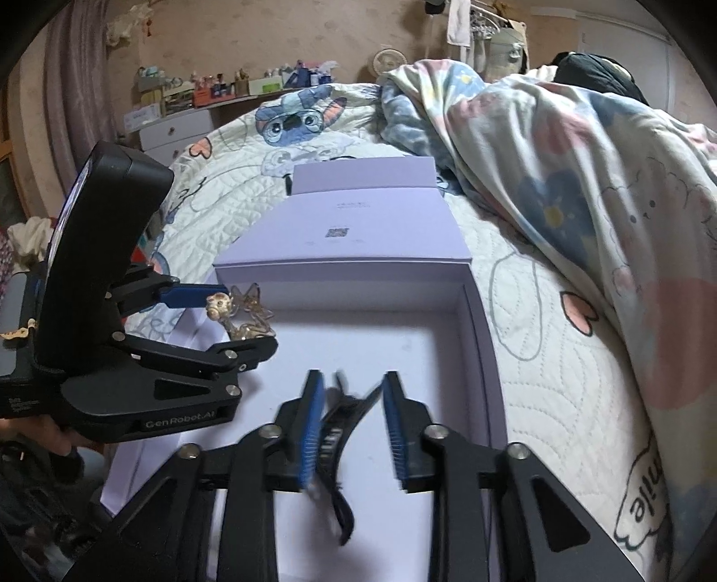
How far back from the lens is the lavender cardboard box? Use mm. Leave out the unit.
214

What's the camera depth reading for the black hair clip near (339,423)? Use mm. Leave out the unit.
160

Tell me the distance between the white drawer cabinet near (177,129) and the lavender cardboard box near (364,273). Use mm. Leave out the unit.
1409

